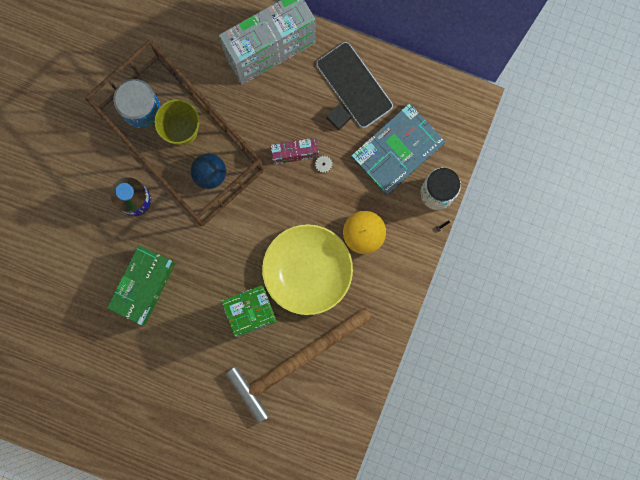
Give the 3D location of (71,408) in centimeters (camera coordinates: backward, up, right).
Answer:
(-265.5, -31.2, -46.1)

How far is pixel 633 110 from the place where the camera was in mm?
3390

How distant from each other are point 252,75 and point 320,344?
51.7cm

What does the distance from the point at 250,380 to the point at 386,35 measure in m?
1.048

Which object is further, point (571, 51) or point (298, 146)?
point (571, 51)

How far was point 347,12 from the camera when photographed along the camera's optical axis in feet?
10.733

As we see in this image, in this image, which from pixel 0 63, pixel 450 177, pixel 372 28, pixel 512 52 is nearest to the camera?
pixel 450 177

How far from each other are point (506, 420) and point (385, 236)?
2.864 ft

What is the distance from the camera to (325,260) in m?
2.673

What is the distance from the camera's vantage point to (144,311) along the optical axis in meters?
2.596

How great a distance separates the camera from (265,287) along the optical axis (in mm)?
2673

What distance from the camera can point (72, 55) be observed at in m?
2.708

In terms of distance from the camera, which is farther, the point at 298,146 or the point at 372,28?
the point at 372,28

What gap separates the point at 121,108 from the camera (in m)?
2.589

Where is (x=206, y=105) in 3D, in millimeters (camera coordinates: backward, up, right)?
(-2563, 241, -203)

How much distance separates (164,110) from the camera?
261.6 cm

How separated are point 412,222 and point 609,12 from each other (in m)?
1.026
